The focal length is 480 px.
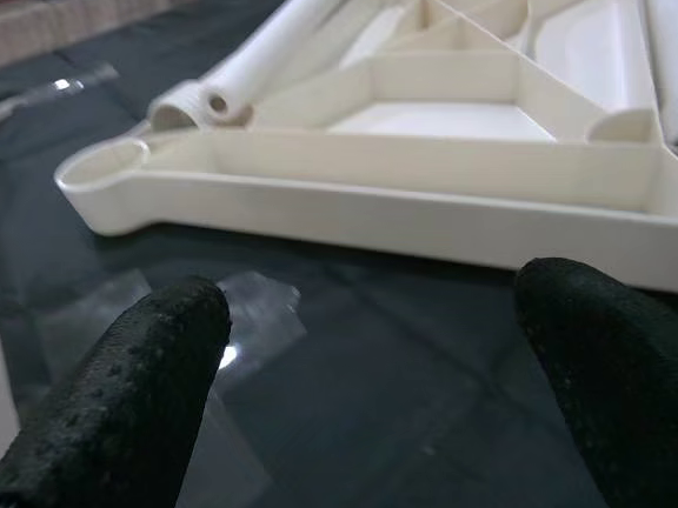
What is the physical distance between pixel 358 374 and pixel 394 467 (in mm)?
36

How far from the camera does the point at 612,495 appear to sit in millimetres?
72

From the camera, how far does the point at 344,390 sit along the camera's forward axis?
0.170 meters

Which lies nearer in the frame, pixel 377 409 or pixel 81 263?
pixel 377 409

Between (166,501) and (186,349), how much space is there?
0.072ft

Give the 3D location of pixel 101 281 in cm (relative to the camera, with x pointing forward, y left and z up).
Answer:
(22.7, 11.3, -1.3)

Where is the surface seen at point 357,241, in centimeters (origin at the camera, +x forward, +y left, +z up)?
(22.0, -0.8, 0.5)

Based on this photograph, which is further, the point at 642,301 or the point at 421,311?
the point at 421,311

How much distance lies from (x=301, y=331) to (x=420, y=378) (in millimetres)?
52

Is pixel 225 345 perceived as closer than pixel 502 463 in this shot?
Yes

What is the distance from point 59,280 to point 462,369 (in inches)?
7.65

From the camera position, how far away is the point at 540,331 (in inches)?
3.58

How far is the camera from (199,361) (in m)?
0.082

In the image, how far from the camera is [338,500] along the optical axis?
0.144m

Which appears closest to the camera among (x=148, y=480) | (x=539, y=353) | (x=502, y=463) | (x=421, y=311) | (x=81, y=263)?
(x=148, y=480)

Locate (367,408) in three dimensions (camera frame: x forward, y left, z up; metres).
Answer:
(0.163, -0.010, -0.053)

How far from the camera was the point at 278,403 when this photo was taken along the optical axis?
0.170 meters

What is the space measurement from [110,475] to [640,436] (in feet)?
0.227

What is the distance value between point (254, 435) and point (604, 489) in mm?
116

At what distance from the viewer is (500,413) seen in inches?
6.05

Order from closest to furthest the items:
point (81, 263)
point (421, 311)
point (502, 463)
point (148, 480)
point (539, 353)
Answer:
point (148, 480), point (539, 353), point (502, 463), point (421, 311), point (81, 263)

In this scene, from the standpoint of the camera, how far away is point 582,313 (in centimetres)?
7.9

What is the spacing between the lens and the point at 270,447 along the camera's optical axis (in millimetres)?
159
